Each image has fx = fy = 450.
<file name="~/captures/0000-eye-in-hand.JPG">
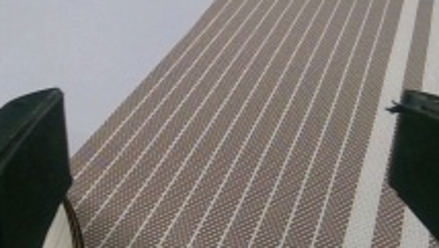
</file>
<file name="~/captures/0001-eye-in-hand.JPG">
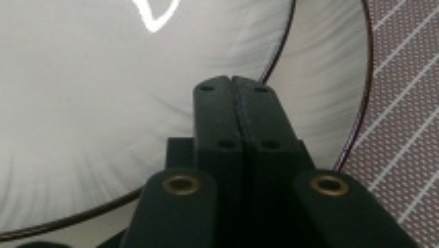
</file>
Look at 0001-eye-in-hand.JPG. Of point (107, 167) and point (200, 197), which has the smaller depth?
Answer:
Point (200, 197)
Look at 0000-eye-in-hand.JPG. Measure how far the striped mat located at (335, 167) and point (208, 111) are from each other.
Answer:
3.3 in
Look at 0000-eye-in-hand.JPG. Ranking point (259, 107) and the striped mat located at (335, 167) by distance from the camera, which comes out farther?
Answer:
Point (259, 107)
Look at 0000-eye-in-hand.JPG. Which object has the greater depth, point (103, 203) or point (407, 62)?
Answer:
Point (407, 62)
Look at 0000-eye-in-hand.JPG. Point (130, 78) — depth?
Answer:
12.1 in
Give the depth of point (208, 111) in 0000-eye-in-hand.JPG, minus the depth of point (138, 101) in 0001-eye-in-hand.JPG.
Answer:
4.6 in
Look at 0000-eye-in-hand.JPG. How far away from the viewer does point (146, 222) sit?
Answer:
8.4 in
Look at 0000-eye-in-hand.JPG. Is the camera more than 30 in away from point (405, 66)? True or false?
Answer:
False
